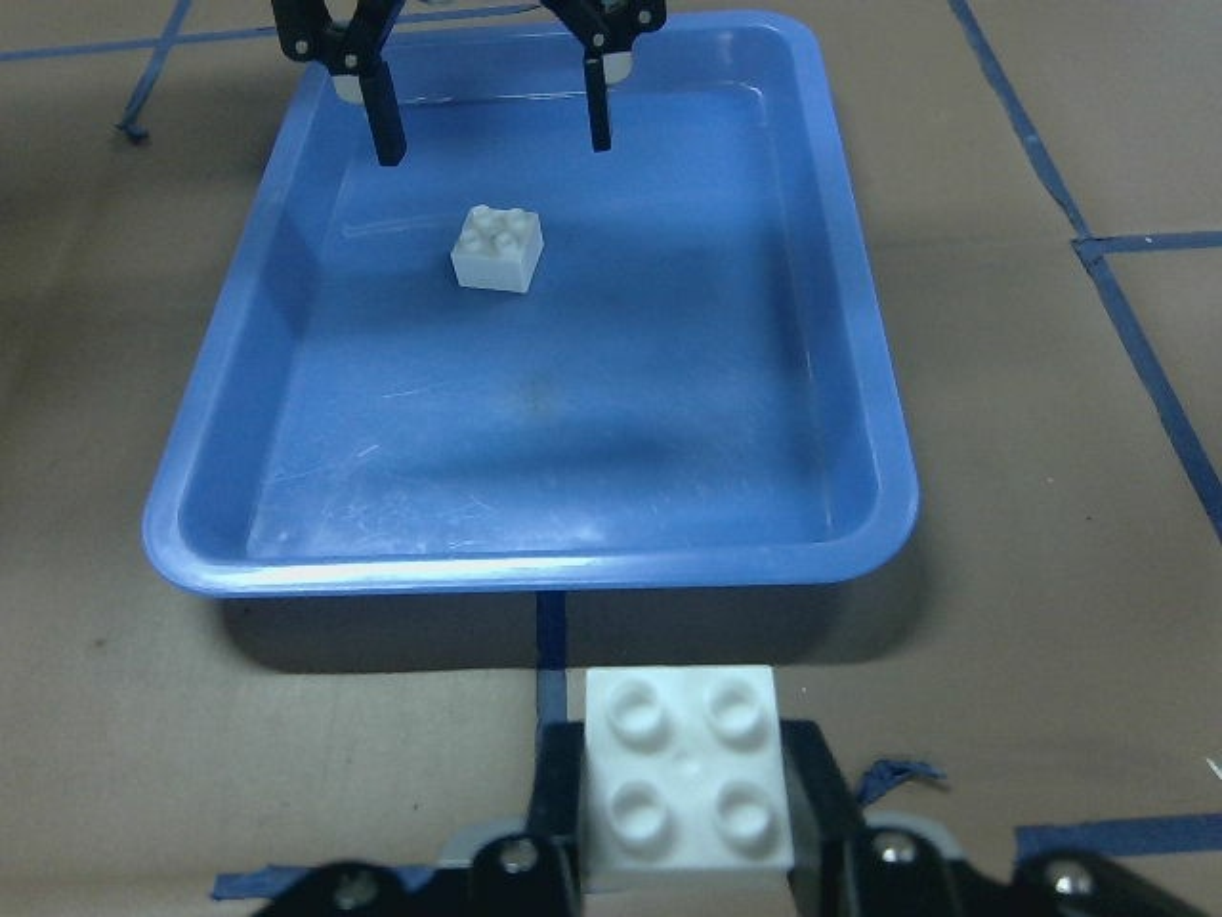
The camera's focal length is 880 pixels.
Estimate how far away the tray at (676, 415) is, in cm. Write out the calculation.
Actual size ≈ 26.2 cm
Edge pixels: (216, 312), (872, 295)
Apparent size = √((872 - 216)² + (312 - 295)²) = 656 px
Distance from the camera = focal length × actual size / apparent size = 880 × 26.2 / 656 = 35.1 cm
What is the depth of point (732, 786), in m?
0.131
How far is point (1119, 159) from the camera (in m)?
0.423
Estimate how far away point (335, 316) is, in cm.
39.6
